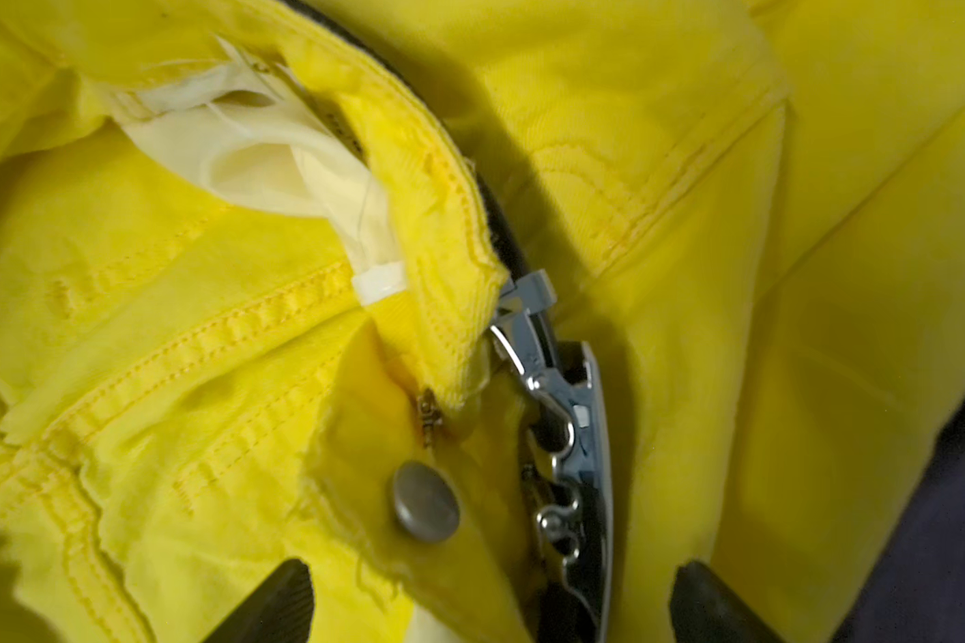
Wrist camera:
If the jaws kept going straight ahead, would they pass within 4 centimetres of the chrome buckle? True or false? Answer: True
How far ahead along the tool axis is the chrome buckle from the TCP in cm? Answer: 1.3 centimetres
